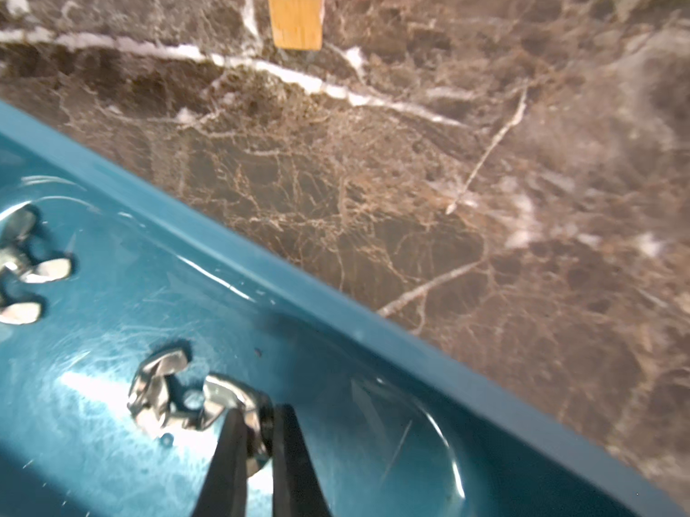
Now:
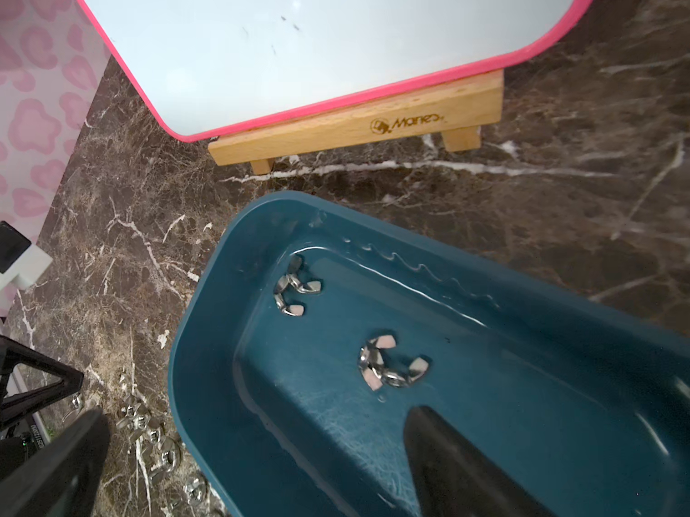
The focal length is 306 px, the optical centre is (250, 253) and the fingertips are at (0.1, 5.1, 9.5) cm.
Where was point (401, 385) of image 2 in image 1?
[193, 428]
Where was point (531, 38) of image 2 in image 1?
out of view
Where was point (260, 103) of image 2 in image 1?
out of view
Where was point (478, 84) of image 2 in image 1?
out of view
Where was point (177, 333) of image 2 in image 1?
out of view
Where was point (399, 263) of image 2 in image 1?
[183, 239]
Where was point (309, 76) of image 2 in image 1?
out of view
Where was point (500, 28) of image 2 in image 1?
out of view
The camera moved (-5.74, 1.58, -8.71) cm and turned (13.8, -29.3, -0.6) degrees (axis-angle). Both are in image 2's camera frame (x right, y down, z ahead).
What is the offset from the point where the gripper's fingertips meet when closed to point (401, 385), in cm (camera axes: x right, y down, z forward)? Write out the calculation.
In image 1: (193, 428)
Lens distortion: small
Without the rotation = (193, 428) rotated by (-13.8, 29.3, 0.6) degrees = (357, 555)
Disparity in y = 555 − 385 = 170 px
Pixels from centre = 555 − 253 = 302 px
Depth = (focal length × move down − pixels from centre × move ahead) ÷ disparity = (306 × 1.58 − 302 × (-8.71)) ÷ 170 = (483.48 − (-2630.42)) ÷ 170 = 3113.9 ÷ 170 = 18.3 cm
Right of the camera ≈ 9.0 cm
Down from the camera ≈ 7.4 cm
Offset = (right, down, depth) − fingertips = (9.0, 7.4, 18.3) − (0.1, 5.1, 9.5) = (8.9, 2.3, 8.8) cm
Would closing now pinch that exact spot? no
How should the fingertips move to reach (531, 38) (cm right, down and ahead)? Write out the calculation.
In image 1: out of view, so can't triangulate
Depth ≈ 14.1 cm
Right of the camera ≈ 13.0 cm
Down from the camera ≈ -9.3 cm
Offset = (right, down, depth) − fingertips = (13.0, -9.3, 14.1) − (0.1, 5.1, 9.5) = (12.9, -14.4, 4.6) cm
Would closing now pinch that exact spot? no
